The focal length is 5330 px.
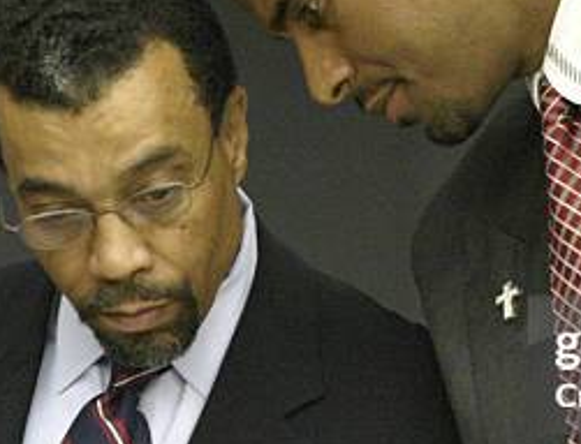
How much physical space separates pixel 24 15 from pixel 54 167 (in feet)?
0.66

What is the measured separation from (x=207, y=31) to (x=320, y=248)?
367 centimetres

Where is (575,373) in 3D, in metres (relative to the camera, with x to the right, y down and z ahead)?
(0.25, 0.13, 4.72)

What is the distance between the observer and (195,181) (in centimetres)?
514

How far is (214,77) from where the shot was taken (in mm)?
5291

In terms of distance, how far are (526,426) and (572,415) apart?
8 cm

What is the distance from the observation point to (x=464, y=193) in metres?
5.18

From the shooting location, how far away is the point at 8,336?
17.7ft

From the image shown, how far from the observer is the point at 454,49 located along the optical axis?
189 inches

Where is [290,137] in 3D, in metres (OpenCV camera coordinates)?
(0.00, -0.14, 8.96)

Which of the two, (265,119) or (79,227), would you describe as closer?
(79,227)

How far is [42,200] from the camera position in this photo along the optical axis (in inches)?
201

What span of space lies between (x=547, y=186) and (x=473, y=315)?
0.14 m

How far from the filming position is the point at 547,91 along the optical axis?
15.8ft

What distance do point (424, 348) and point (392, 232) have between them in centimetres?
366

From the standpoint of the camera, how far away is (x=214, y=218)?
517 centimetres

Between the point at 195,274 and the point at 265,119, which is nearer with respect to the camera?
the point at 195,274

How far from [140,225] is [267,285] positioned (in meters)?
0.34

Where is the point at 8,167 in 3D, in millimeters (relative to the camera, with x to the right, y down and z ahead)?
(-275, -53, 5206)

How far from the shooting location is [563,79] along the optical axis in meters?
4.72
